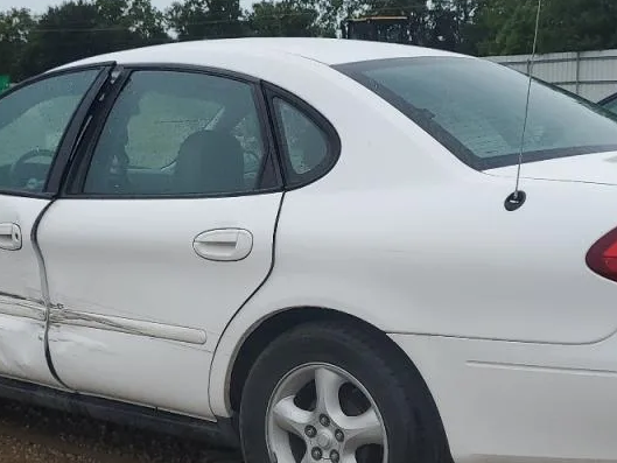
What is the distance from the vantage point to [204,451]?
475 centimetres

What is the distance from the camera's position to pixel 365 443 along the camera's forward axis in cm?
353

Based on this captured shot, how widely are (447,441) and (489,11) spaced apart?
137ft

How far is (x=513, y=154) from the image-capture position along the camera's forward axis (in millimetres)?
3654

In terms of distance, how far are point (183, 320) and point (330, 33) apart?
69771mm

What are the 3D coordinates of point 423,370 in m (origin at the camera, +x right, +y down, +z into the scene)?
(0.32, 0.39, 3.34)

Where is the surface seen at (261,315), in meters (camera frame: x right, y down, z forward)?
(-0.14, 0.26, 3.67)

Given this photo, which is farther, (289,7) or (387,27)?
(289,7)

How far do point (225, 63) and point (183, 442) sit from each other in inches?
63.5

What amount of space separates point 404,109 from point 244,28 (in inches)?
2696

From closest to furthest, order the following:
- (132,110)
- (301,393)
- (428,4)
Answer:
(301,393) < (132,110) < (428,4)

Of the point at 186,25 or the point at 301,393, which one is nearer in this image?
the point at 301,393

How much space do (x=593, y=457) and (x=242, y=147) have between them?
1.53m

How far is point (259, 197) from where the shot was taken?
12.5ft

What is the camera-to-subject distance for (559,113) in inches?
165

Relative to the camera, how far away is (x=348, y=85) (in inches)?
150

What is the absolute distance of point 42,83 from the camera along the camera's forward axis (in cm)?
475

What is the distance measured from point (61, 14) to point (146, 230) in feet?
243

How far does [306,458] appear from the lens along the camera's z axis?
3.65m

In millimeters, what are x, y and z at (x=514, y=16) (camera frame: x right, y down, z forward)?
(6499, -6716, 38275)

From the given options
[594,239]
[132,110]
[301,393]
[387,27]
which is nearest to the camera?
[594,239]

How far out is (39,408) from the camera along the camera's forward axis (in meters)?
5.33

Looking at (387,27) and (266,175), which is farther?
(387,27)
